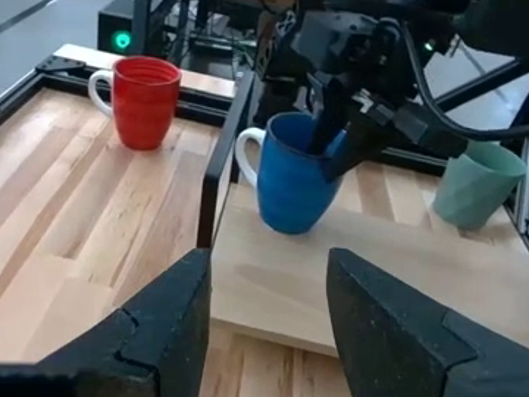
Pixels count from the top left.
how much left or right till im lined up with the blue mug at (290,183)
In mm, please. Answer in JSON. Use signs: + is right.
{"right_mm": 43}

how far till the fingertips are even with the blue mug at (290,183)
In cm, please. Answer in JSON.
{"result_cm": 33}

